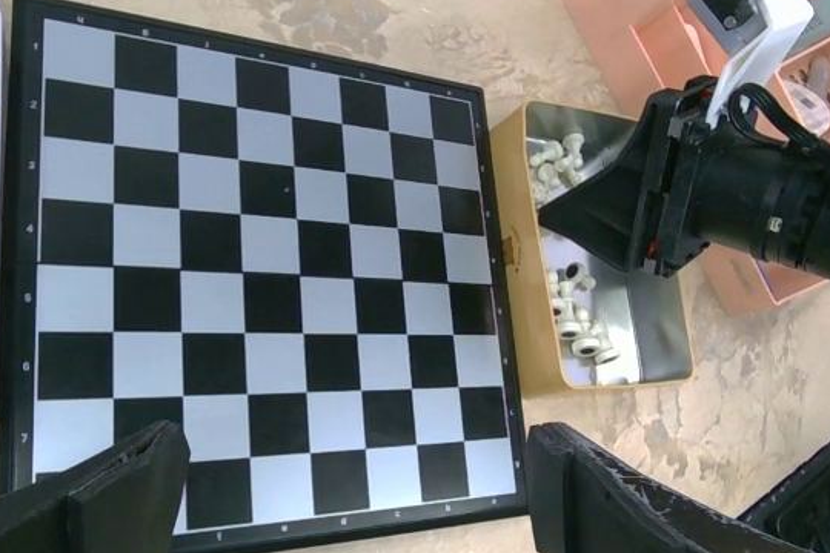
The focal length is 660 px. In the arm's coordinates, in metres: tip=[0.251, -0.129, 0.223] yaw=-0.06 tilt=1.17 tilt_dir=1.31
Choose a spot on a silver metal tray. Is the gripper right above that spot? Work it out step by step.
Silver metal tray: at (635, 300)
Where the gripper would land: (204, 484)
Offset right in the image ~ 0.296 m
Offset up in the image ~ 0.142 m
Image right, in the arm's axes = (cos(yaw), sin(yaw)) = (cos(-0.06), sin(-0.06)) = (0.998, -0.060)
Image up, in the arm's axes = (-sin(yaw), cos(yaw)) = (0.060, 0.998)
Move = offset right * image right + offset up * image up = 0.296 * (0.998, -0.060) + 0.142 * (0.060, 0.998) = (0.304, 0.124) m
New position = tip + move = (0.251, -0.129) + (0.304, 0.124) = (0.555, -0.005) m
Length of the move = sqrt(0.304**2 + 0.124**2) = 0.328 m
Lined up (within 0.02 m)? 0.328 >= 0.02, so no
